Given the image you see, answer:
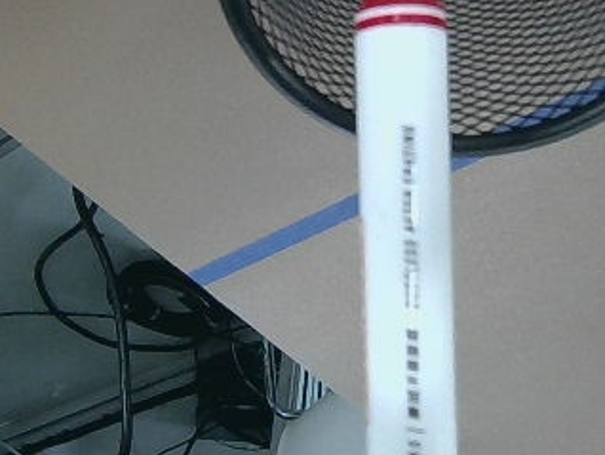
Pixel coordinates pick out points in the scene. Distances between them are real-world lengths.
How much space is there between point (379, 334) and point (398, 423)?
0.041ft

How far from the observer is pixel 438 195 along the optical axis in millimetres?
121

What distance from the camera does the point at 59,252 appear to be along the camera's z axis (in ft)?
5.320

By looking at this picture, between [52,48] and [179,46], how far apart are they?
0.045 meters

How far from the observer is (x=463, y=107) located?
0.652 ft

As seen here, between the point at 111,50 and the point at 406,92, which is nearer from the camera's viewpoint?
the point at 406,92

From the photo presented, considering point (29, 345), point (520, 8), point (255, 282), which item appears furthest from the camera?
point (29, 345)

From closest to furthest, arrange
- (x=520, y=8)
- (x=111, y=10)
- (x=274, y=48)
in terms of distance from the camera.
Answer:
(x=274, y=48), (x=520, y=8), (x=111, y=10)

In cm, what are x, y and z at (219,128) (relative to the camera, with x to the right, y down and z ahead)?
(-3.1, -3.7, 32.9)

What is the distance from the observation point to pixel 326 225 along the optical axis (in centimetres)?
36.2

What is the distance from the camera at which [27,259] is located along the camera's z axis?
1650 mm

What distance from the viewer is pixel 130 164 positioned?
0.346 m

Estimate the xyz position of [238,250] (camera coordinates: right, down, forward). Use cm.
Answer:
(-2.7, 1.0, 37.8)

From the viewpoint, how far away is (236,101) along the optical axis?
0.319 meters

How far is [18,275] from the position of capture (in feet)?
5.543

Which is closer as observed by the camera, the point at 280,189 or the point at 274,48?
the point at 274,48

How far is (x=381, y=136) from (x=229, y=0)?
5.7 centimetres

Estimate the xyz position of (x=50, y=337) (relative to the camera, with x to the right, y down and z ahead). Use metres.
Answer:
(-0.513, 0.224, 1.846)

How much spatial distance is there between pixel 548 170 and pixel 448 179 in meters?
0.222

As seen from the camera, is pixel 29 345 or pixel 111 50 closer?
pixel 111 50

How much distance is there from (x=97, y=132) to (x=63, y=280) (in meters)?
1.406

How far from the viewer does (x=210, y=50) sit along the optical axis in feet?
0.995

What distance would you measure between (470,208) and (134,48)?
14.3cm
